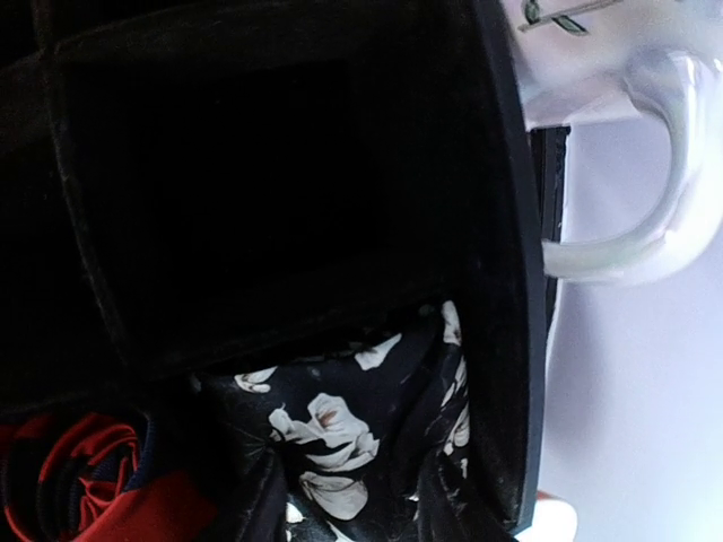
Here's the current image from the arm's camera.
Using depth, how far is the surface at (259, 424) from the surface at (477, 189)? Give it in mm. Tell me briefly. They're about 70mm apart.
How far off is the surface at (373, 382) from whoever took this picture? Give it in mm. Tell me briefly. Somewhere near 83mm.
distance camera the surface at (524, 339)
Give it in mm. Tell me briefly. Depth: 76mm.
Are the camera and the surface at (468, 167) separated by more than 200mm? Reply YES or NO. NO
